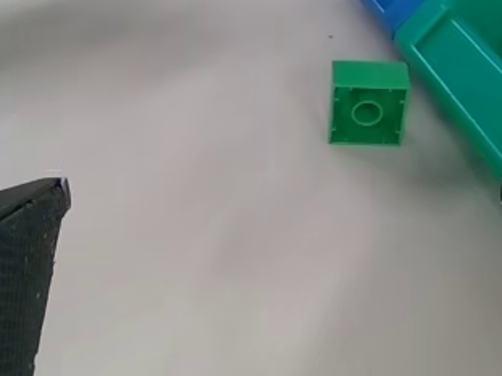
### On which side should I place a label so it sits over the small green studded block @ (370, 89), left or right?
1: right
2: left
1

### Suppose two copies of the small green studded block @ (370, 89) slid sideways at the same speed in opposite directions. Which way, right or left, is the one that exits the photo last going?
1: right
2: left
2

